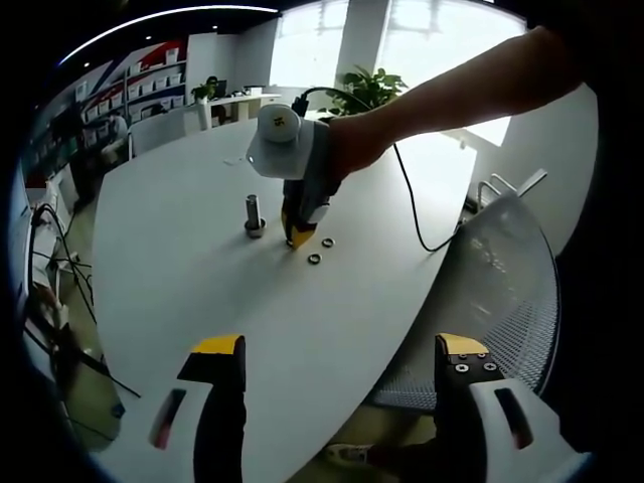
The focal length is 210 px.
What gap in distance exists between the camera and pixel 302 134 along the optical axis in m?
0.178

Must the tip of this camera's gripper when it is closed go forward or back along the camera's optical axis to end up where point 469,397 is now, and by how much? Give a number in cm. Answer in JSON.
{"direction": "back", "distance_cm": 6.6}

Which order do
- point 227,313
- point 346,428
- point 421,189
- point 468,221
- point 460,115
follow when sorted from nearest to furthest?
point 346,428
point 460,115
point 227,313
point 468,221
point 421,189

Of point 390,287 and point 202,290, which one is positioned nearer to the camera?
point 202,290

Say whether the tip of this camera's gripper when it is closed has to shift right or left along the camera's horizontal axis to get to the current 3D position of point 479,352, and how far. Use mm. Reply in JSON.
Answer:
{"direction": "right", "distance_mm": 67}

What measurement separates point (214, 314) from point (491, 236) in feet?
1.628

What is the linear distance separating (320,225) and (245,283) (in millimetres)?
163

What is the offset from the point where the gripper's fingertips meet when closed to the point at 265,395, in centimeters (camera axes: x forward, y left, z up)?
(4.8, 7.1, -8.8)

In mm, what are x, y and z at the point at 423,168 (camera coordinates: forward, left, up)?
(706, -331, 290)

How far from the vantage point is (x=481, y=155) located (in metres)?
2.026

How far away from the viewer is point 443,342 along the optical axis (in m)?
0.092

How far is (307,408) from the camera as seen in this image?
162 millimetres

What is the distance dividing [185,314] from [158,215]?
262mm

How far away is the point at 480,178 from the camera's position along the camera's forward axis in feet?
7.106

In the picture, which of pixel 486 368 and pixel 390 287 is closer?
pixel 486 368

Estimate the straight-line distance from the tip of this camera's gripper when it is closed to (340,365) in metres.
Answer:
0.108

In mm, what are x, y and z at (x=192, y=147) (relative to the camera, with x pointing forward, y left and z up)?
(634, 551, 388)

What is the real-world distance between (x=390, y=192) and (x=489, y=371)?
1.586 feet

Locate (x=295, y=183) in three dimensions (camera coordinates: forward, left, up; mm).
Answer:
(267, 50, 82)

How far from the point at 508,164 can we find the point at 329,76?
288.6 centimetres

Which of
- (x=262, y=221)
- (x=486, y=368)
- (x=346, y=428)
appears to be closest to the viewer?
(x=486, y=368)

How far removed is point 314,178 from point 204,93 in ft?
10.863

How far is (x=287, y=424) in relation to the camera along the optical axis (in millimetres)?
146

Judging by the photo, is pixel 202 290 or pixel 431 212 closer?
pixel 202 290

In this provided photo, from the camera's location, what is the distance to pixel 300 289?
266 mm

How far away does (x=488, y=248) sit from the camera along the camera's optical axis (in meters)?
0.349

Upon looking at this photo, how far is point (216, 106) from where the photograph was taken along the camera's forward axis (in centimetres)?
231.1
